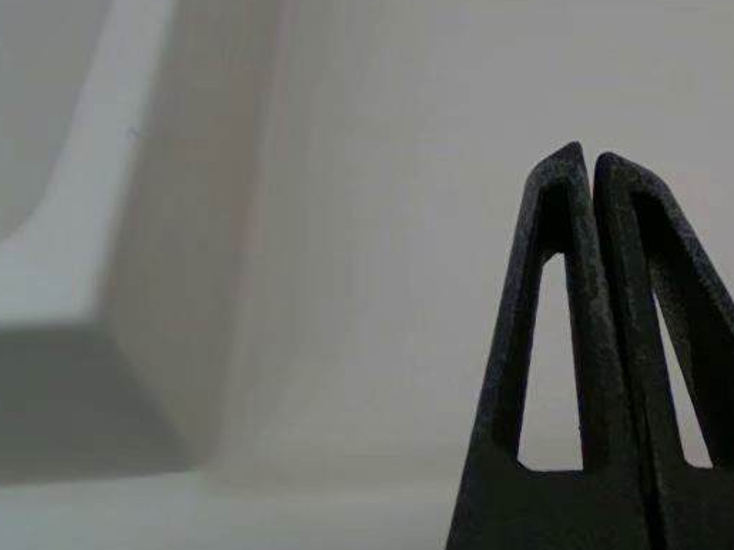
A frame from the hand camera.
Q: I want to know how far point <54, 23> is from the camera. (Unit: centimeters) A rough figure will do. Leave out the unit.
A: 36
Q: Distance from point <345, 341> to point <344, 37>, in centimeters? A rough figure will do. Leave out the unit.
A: 11
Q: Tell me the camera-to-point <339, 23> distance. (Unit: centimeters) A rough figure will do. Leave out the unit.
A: 30
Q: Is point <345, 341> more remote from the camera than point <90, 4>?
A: Nope
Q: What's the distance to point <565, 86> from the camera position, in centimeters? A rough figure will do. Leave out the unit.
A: 26
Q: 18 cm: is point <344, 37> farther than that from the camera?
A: Yep
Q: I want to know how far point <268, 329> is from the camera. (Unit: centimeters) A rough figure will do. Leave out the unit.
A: 23
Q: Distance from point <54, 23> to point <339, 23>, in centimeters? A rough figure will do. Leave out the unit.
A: 13
